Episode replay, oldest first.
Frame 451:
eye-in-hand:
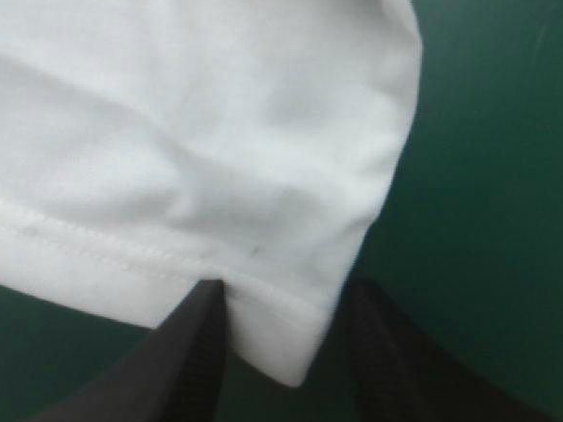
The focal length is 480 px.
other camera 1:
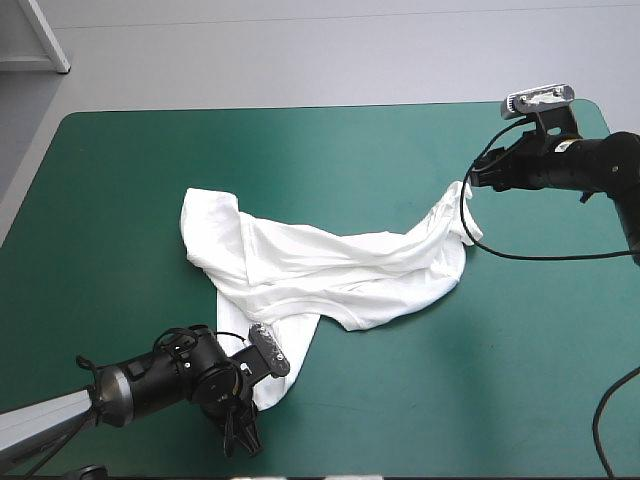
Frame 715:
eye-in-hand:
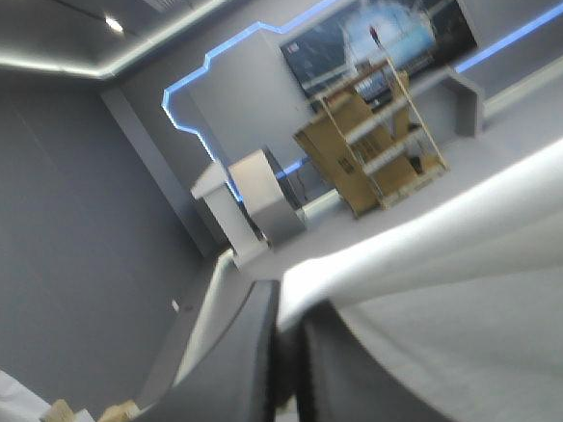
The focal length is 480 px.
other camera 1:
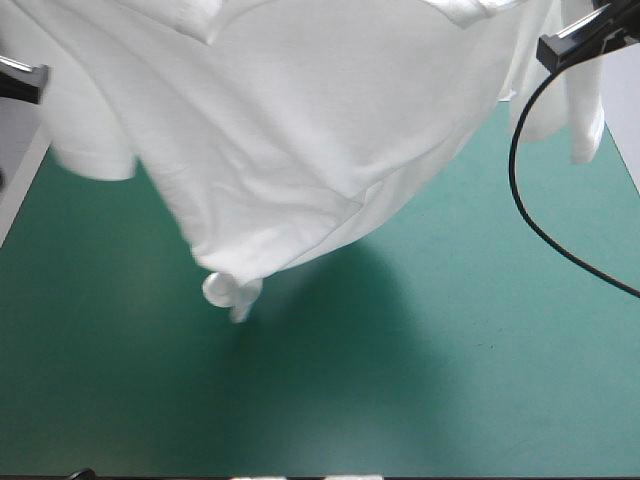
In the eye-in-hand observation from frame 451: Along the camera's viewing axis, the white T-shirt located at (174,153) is 10.5 cm out.
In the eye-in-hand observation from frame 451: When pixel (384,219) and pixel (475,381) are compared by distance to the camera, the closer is pixel (475,381).
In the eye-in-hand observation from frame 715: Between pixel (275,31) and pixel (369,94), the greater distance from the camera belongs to pixel (275,31).
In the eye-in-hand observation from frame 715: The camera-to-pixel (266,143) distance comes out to 572.1 cm.
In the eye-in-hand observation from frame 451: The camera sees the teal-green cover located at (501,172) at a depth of 10.1 cm.
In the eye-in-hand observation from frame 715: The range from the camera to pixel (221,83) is 575.9 cm.
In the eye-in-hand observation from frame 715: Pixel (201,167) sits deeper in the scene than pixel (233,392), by 579.3 cm.
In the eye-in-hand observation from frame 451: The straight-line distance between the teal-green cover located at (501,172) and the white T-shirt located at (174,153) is 7.0 cm.
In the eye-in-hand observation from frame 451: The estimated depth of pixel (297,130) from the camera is 10.2 cm.
